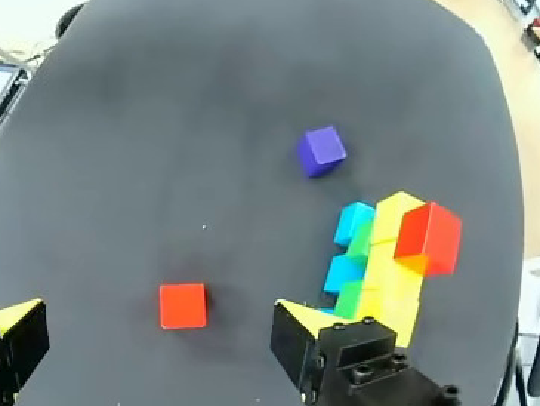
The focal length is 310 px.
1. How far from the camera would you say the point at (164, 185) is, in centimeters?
24.3 centimeters or so.
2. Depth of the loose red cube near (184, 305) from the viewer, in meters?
Around 0.195 meters.
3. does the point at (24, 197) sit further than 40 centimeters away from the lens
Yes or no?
No
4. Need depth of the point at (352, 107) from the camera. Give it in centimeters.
Roughly 31.3 centimeters from the viewpoint.
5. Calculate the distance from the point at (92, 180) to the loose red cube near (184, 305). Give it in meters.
About 0.132 meters.
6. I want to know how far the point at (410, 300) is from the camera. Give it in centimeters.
I'd say 17.3 centimeters.
